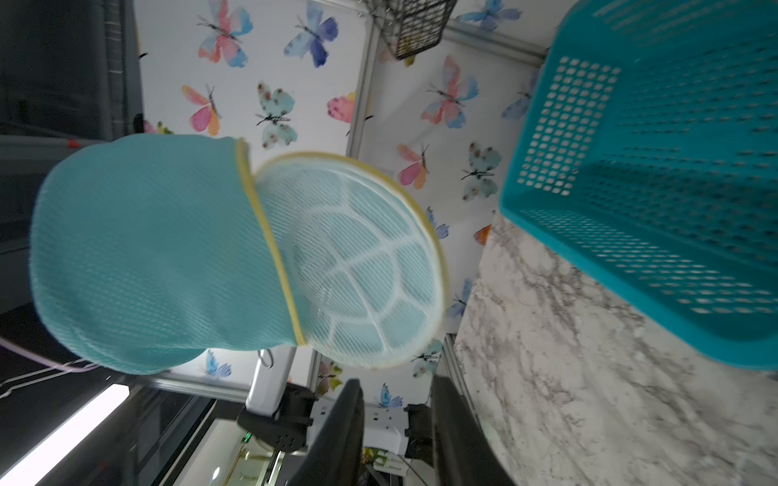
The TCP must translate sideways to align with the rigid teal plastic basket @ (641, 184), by 29 cm right.
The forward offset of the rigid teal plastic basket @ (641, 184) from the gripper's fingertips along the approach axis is 25 cm.
